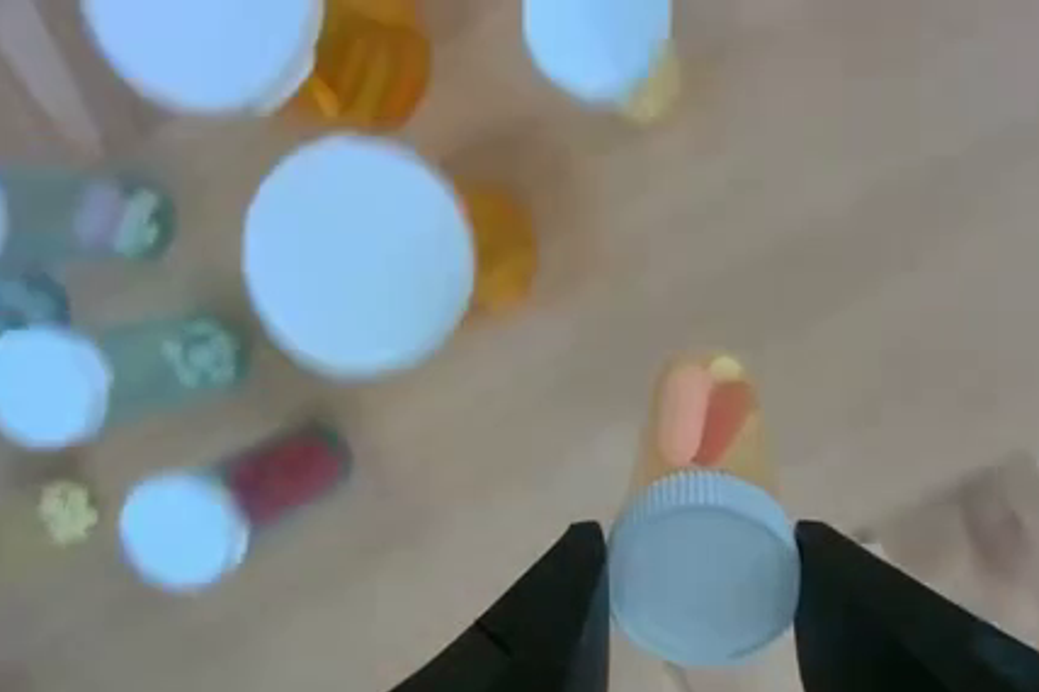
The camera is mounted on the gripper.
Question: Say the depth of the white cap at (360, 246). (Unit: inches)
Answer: Roughly 5.9 inches from the viewpoint.

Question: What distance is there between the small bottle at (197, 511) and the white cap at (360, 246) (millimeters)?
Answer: About 73 millimeters apart.

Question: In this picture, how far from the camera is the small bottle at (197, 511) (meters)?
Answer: That's 0.175 meters.

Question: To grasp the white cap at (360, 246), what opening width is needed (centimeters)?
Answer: Best guess: 4.6 centimeters.

